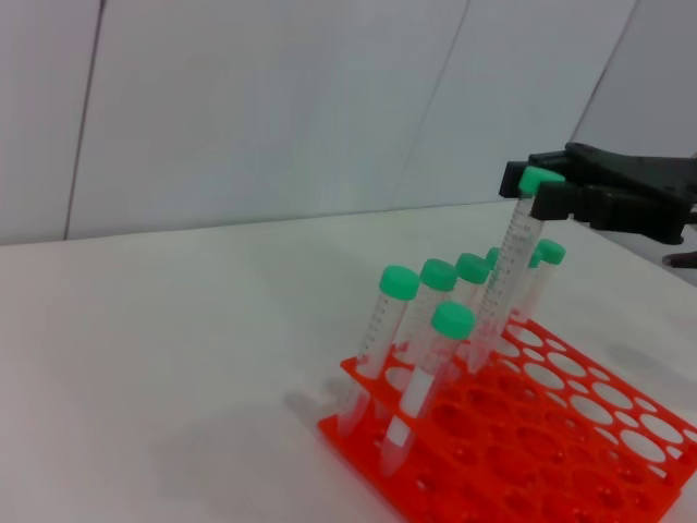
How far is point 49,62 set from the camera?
0.435 m

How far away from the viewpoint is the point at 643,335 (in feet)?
2.352

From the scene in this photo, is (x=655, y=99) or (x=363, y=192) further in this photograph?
(x=655, y=99)

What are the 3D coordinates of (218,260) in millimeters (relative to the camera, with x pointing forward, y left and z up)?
(552, 102, 3)

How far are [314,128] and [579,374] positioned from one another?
0.325 m

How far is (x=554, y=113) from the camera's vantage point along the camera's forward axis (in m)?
0.945

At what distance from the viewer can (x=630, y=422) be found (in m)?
0.443

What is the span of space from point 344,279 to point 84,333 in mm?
247

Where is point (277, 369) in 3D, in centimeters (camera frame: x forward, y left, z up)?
(44.8, 4.3, -7.1)

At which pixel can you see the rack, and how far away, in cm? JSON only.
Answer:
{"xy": [566, 437], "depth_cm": 39.1}

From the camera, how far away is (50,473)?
32.0cm

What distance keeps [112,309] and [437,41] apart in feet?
1.426

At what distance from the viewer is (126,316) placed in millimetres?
446

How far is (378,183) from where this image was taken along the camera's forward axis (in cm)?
75.2

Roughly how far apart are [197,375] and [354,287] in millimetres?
208

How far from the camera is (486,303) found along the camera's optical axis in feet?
1.374

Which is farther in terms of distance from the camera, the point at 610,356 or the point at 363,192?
the point at 363,192

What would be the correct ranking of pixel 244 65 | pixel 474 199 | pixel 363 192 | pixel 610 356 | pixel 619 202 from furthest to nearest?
pixel 474 199 > pixel 363 192 > pixel 610 356 > pixel 244 65 > pixel 619 202

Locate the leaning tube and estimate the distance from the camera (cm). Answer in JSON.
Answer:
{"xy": [501, 283], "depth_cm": 40.9}
